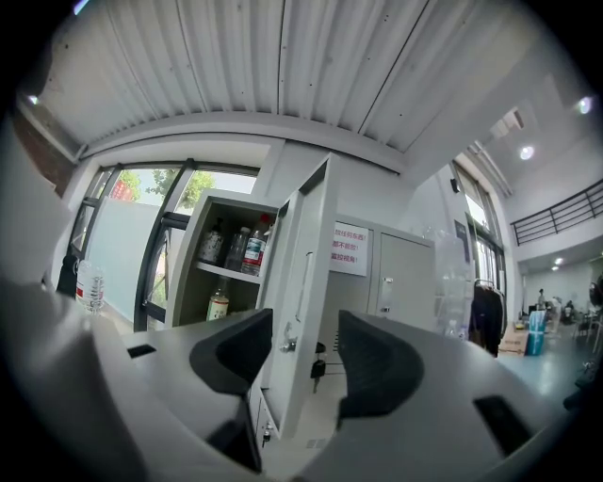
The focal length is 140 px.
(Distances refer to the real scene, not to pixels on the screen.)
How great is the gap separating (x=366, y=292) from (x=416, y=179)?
131.7cm

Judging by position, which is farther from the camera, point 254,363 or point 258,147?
point 258,147

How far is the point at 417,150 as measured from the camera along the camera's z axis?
920 mm

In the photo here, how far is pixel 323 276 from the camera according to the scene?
162 mm

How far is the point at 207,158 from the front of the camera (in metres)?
1.19

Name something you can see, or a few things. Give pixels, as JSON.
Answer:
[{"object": "key", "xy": [318, 363]}]

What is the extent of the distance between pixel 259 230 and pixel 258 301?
259 millimetres

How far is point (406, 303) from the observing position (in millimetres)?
391

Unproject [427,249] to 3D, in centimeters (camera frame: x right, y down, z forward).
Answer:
(48.6, 3.1, 45.9)

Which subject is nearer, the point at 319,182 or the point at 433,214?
the point at 319,182

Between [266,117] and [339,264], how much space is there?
132.7 centimetres

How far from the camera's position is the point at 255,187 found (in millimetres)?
910

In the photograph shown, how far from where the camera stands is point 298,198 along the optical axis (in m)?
0.29

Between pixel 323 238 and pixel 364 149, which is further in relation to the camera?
pixel 364 149

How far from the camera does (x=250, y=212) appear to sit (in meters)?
0.50

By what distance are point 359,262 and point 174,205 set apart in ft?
5.44

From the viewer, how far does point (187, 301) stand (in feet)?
1.18

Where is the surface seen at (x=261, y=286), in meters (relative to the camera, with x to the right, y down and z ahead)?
(-0.111, 0.118, 0.353)
